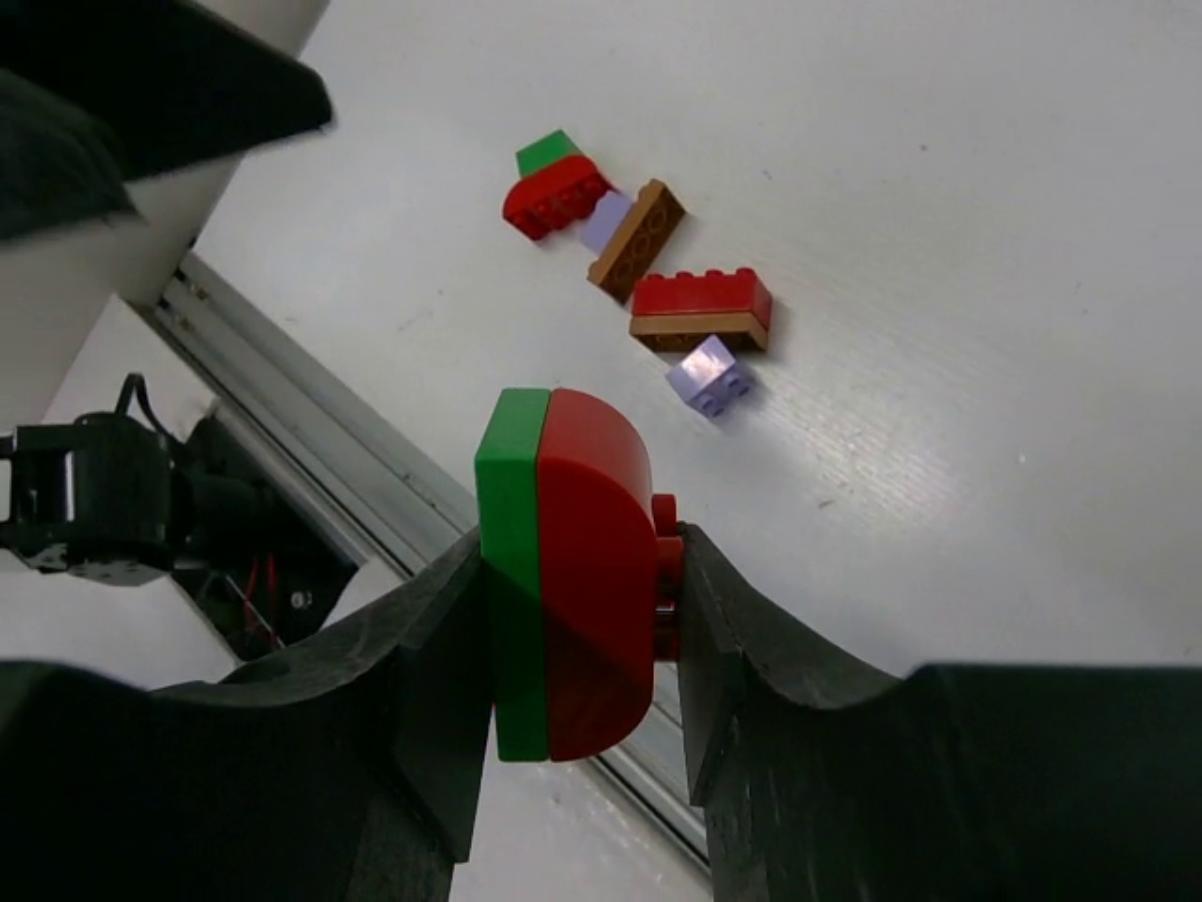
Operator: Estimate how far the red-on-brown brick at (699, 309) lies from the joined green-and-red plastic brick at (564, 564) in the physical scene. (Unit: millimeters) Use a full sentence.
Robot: The distance from the joined green-and-red plastic brick at (564, 564) to the red-on-brown brick at (699, 309) is 258 millimeters.
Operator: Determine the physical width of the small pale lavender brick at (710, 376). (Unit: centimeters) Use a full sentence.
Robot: The estimated width of the small pale lavender brick at (710, 376) is 3.2 centimeters.
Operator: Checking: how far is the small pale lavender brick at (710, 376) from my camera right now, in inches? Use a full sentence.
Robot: The camera is separated from the small pale lavender brick at (710, 376) by 13.7 inches.
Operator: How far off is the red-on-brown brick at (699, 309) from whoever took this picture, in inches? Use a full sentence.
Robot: Relative to the camera, the red-on-brown brick at (699, 309) sits at a depth of 14.1 inches.
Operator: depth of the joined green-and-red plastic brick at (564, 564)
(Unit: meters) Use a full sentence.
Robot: The z-distance from the camera to the joined green-and-red plastic brick at (564, 564) is 0.119 meters.
